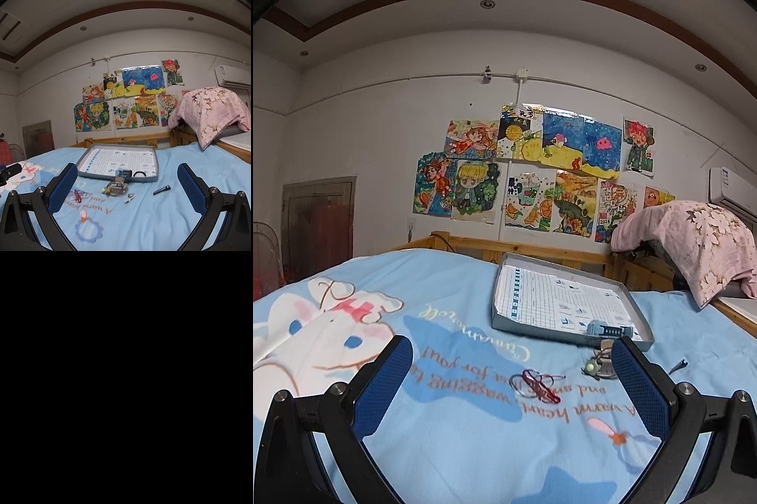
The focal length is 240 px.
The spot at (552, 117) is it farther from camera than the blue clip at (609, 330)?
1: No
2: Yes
2
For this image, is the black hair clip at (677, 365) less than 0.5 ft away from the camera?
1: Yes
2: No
2
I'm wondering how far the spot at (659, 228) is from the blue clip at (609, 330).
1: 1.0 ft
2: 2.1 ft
2
